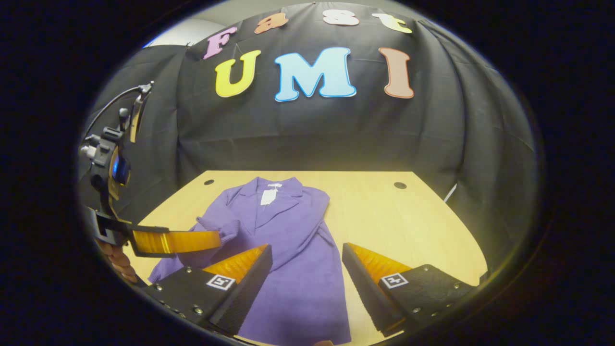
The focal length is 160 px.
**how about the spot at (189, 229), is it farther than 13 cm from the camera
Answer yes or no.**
yes

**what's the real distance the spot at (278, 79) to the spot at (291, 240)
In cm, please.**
approximately 71.0 cm

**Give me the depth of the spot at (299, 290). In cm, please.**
approximately 19.4 cm

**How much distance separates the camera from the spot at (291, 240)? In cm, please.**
approximately 29.3 cm

